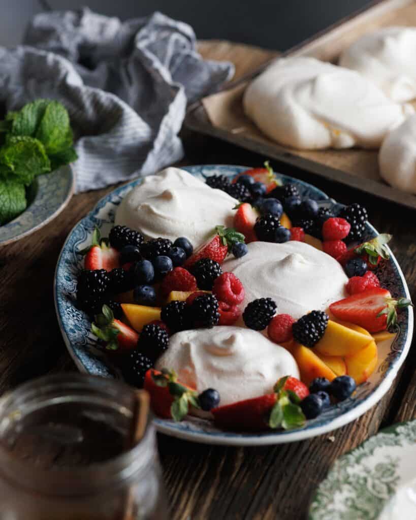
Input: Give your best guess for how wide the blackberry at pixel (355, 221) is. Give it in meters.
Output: 0.02 meters
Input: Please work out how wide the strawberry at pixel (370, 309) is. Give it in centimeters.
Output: 3 centimeters
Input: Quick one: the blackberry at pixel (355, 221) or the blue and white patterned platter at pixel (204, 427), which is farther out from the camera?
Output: the blackberry
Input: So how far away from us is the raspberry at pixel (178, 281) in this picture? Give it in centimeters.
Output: 66 centimeters
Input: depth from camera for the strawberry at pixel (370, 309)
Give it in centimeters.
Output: 63 centimeters
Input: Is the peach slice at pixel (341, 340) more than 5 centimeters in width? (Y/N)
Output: N
